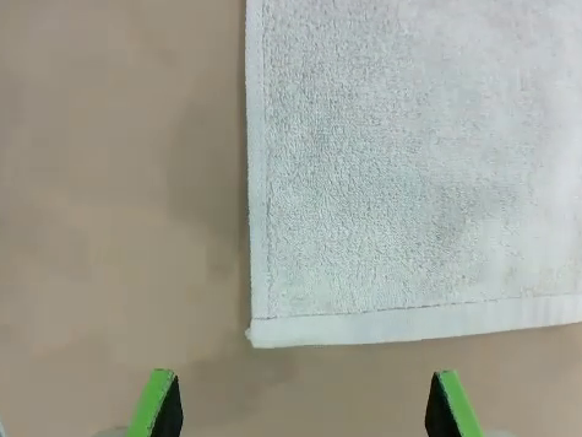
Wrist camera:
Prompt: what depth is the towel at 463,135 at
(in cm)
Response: 17.9

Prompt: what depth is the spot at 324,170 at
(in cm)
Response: 17.7

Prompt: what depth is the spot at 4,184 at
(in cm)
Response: 16.4

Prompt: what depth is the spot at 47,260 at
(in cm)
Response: 17.2

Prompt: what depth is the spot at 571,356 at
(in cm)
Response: 20.9

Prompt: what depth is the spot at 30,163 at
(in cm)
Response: 16.4

